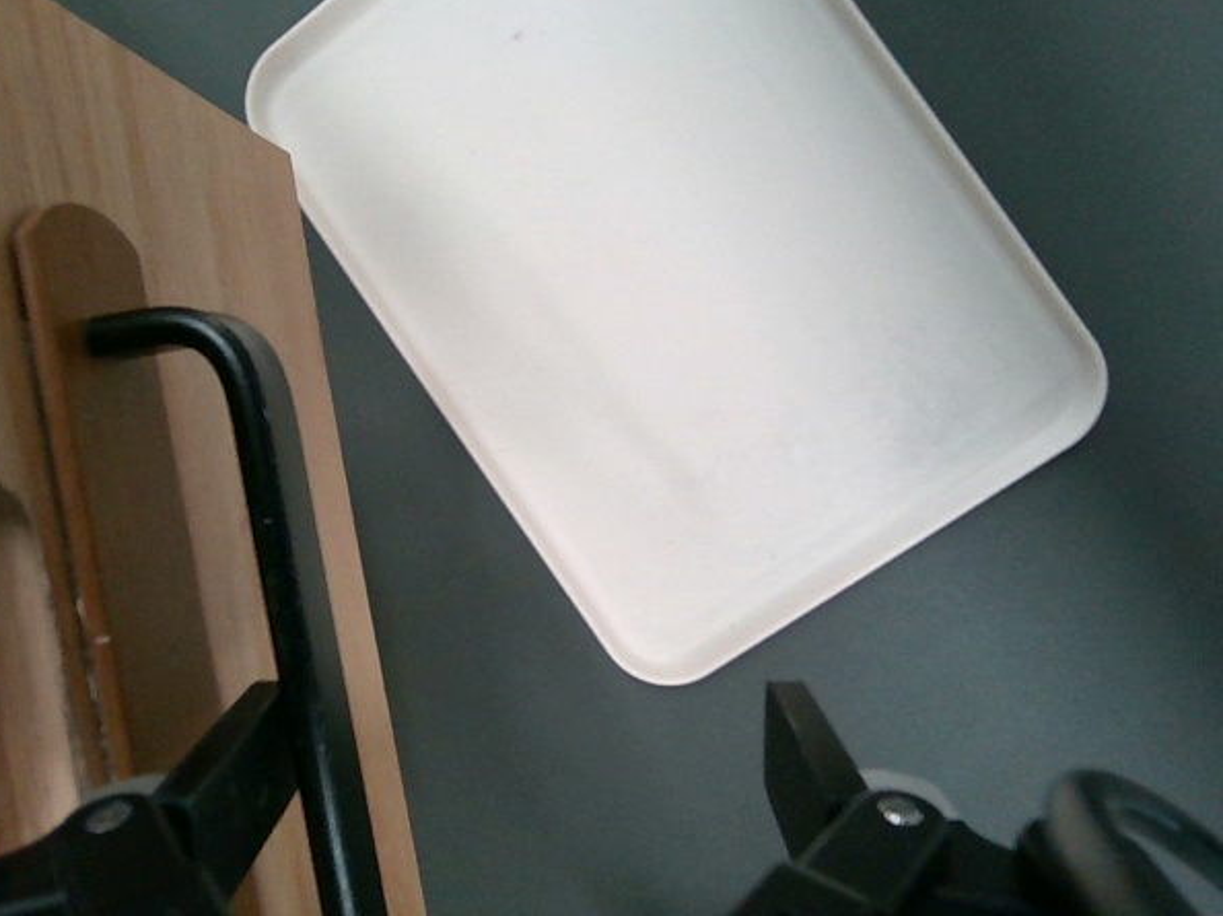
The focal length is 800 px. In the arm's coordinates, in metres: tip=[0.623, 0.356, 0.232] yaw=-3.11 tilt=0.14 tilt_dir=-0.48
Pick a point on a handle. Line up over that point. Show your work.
Handle: pixel (289, 544)
Spot straight below the gripper: (619, 498)
Error right in the image: about -0.038 m
Error up in the image: about 0.033 m (measured in the arm's xy plane; from this camera angle, the point appears below the landing spot)
Image right, in the arm's axes = (cos(yaw), sin(yaw)) = (cos(-3.11), sin(-3.11)) = (-1.000, -0.032)
Image up, in the arm's axes = (-sin(yaw), cos(yaw)) = (0.032, -1.000)
Move = error right * image right + error up * image up = -0.038 * (-1.000, -0.032) + 0.033 * (0.032, -1.000) = (0.039, -0.032) m
Goal = tip + move = (0.623, 0.356) + (0.039, -0.032) = (0.662, 0.324) m
Length of the move = sqrt(0.039^2 + (-0.032)^2) = 0.050 m
Lined up already (within 0.02 m)? 0.050 >= 0.02, so no
